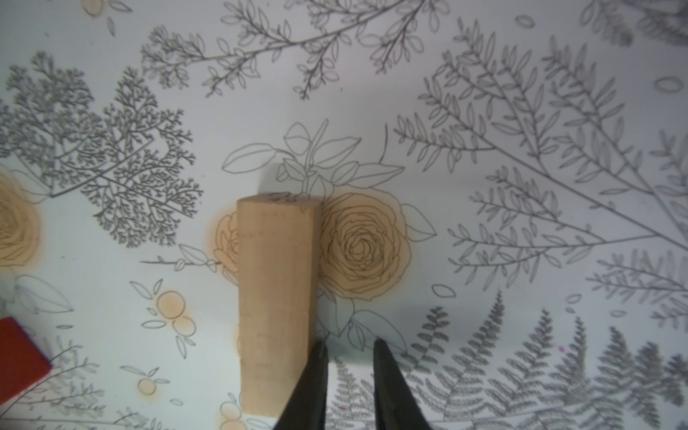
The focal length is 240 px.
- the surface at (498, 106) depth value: 78 millimetres.
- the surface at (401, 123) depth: 81 millimetres.
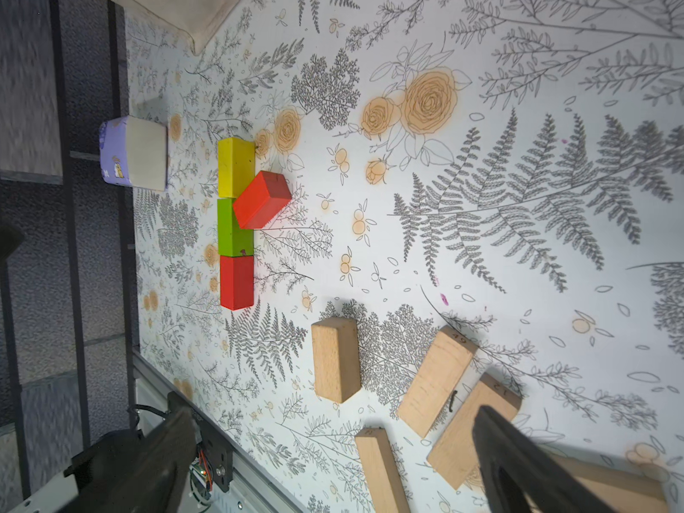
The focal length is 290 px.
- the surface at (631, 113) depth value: 148 millimetres.
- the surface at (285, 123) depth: 293 millimetres.
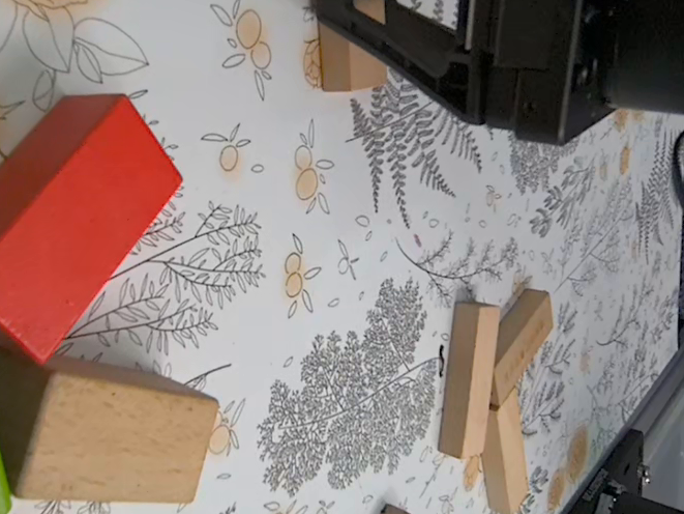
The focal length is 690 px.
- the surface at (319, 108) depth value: 269 millimetres.
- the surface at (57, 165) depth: 156 millimetres.
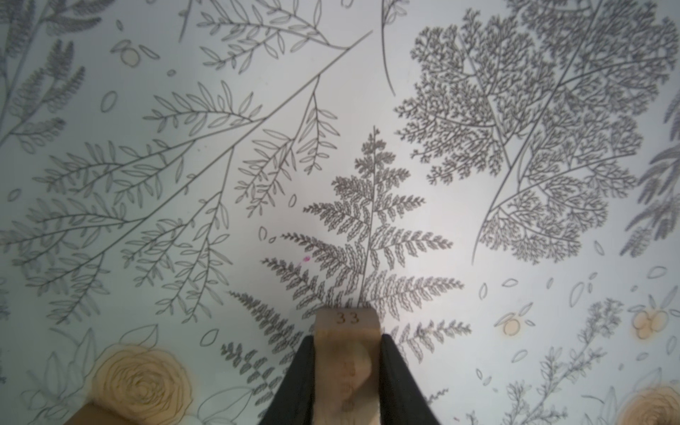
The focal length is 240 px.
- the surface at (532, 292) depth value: 104 millimetres.
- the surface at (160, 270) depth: 92 millimetres.
